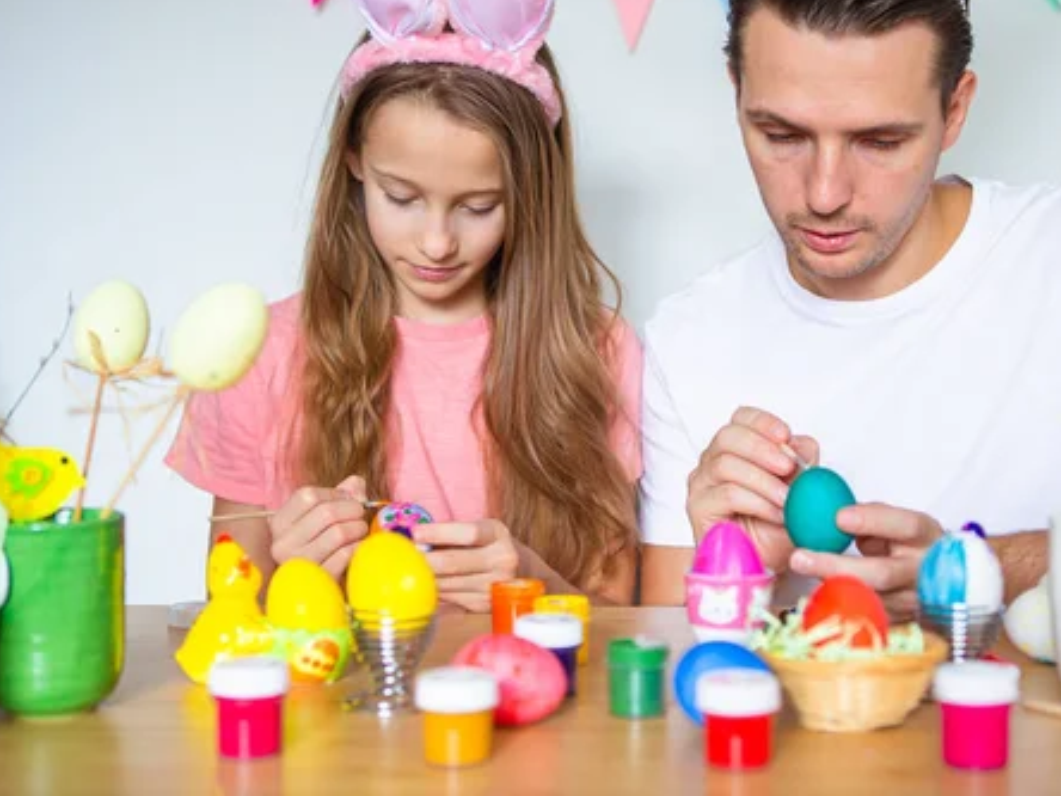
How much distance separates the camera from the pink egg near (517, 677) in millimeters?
Approximately 1100 millimeters.
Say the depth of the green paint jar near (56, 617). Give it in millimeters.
Approximately 1117 millimeters.
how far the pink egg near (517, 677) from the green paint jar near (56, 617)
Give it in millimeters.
Approximately 231 millimeters.
